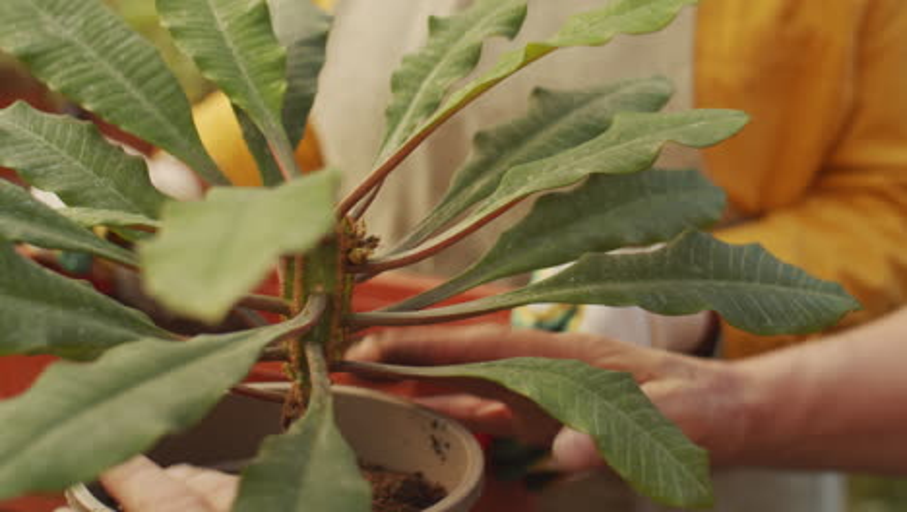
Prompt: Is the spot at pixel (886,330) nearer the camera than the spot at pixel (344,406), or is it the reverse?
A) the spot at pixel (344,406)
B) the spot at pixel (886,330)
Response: A) the spot at pixel (344,406)

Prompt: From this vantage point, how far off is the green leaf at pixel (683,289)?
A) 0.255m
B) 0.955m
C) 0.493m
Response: C) 0.493m

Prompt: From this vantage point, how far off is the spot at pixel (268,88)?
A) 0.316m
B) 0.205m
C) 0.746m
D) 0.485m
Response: D) 0.485m

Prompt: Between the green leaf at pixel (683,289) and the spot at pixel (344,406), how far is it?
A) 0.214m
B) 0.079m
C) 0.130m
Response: C) 0.130m

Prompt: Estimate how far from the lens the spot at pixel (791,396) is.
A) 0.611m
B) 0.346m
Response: A) 0.611m

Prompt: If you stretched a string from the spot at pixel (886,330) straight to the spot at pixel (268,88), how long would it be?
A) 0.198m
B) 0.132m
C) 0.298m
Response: C) 0.298m

